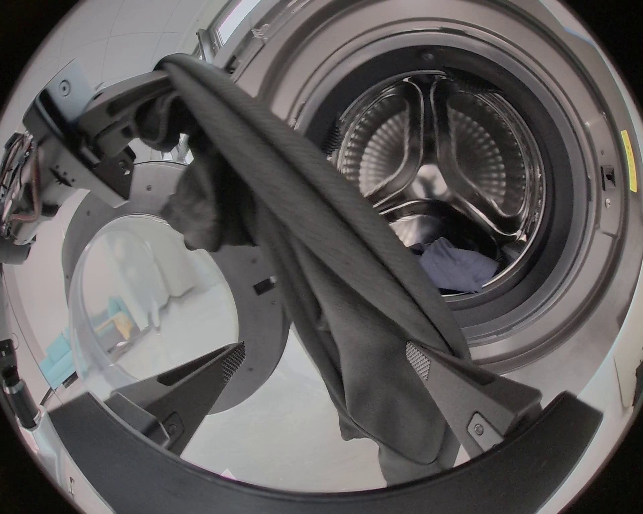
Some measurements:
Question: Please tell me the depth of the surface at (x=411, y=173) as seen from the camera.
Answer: Approximately 0.342 m.

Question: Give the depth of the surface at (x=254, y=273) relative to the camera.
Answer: Approximately 0.223 m.

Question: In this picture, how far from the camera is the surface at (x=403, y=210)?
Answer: Approximately 0.408 m.

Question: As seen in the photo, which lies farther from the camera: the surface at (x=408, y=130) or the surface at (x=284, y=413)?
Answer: The surface at (x=284, y=413).

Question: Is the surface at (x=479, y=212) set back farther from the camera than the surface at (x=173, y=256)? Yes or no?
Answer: Yes.

